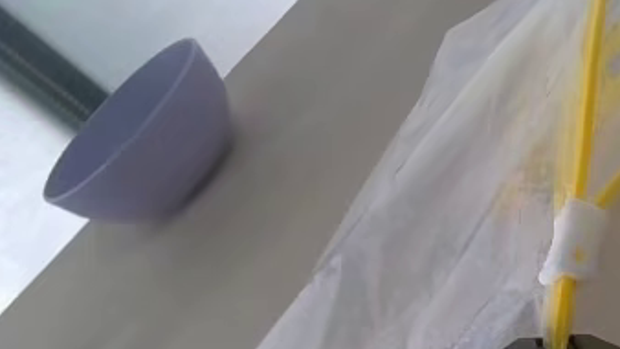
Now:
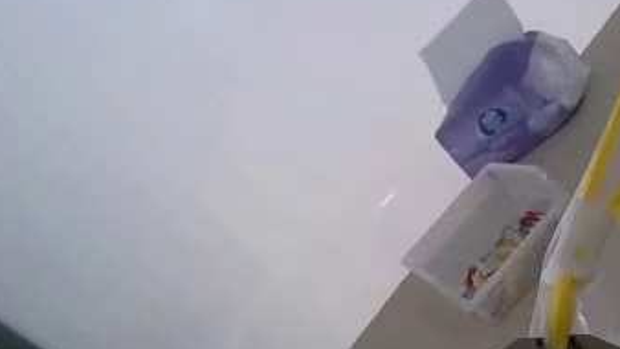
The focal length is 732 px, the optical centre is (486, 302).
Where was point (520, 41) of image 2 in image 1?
out of view
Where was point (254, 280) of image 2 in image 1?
out of view
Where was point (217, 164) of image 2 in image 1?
out of view
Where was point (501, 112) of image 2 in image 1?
out of view
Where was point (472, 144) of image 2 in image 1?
out of view
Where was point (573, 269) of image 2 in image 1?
moved
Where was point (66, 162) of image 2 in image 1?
out of view
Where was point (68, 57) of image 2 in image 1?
out of view
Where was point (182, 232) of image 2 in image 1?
out of view
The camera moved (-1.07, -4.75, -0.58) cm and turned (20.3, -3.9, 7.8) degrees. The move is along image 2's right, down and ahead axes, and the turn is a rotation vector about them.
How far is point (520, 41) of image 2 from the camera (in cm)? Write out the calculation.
In image 1: out of view, so can't triangulate
Depth by eye ≈ 82.1 cm
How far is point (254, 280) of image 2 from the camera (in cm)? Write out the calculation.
In image 1: out of view, so can't triangulate
Depth by eye ≈ 83.3 cm
